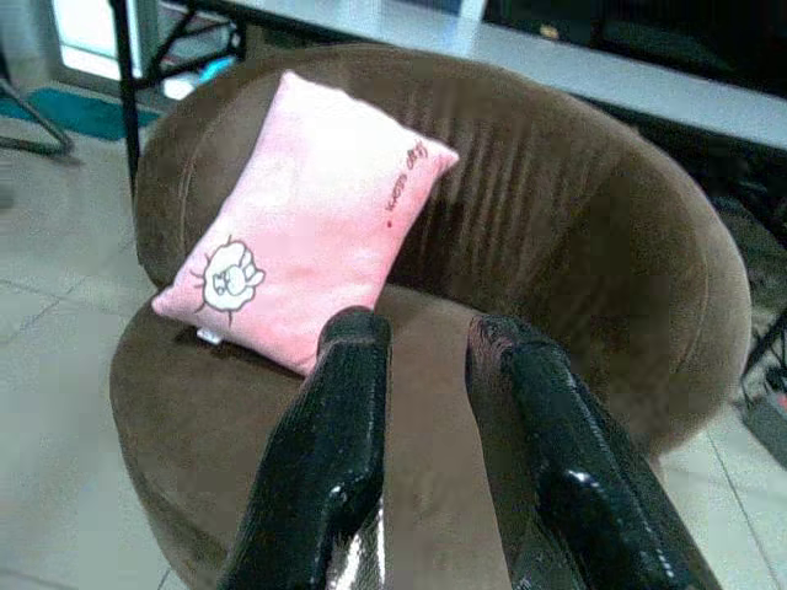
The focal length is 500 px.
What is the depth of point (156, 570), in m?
0.78
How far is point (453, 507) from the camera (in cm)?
54.8
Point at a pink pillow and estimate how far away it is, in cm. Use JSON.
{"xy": [301, 245], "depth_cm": 60.7}
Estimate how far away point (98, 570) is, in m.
0.77
